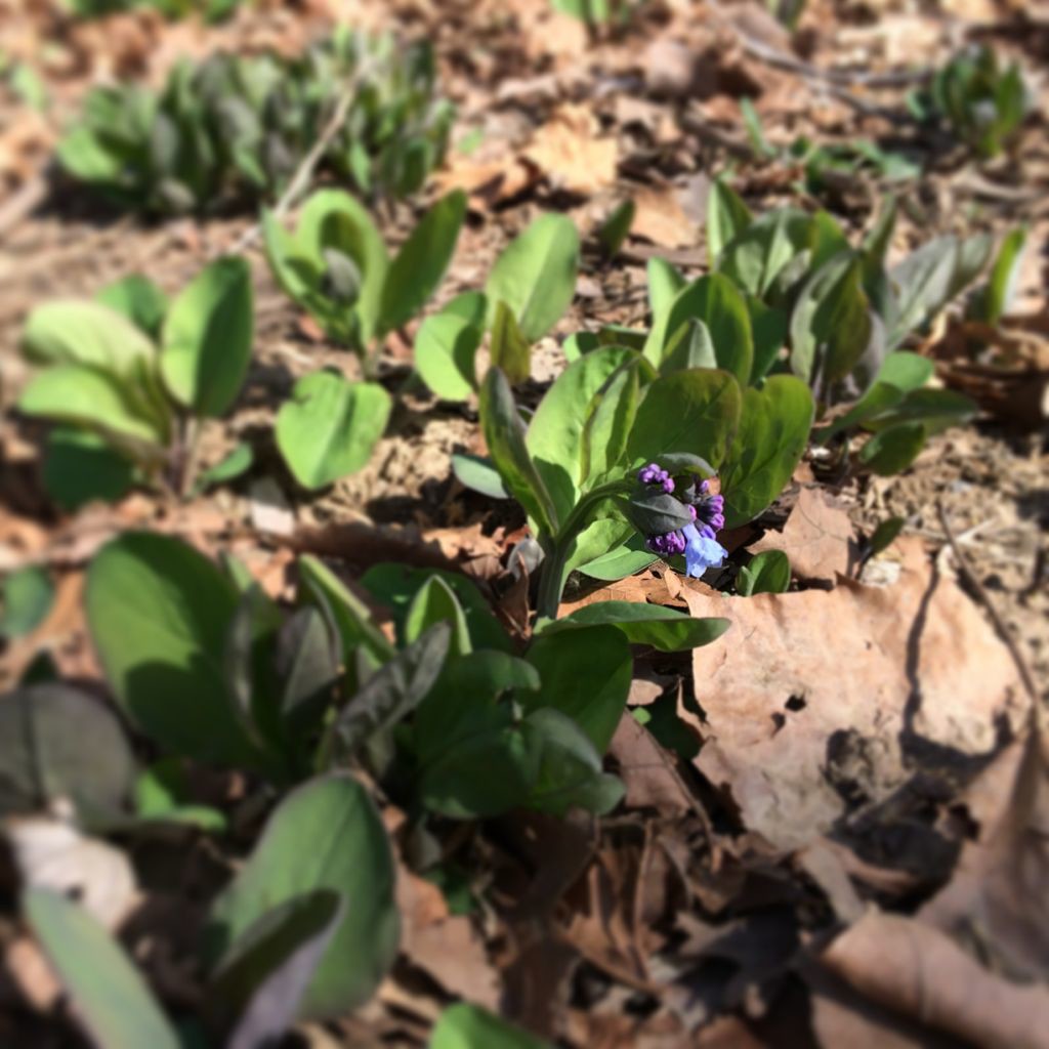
Would the young green plant located at x=135, y=380 go between two walls 8 inches apart? Format: JSON
Answer:
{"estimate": true}
The green leaf located at x=311, y=864 width, in inches? Format: JSON
Answer:
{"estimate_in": 1.9}
How far does the camera sit from the young green plant located at x=135, y=380, in inches? Format: JSON
Answer:
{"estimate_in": 28.5}
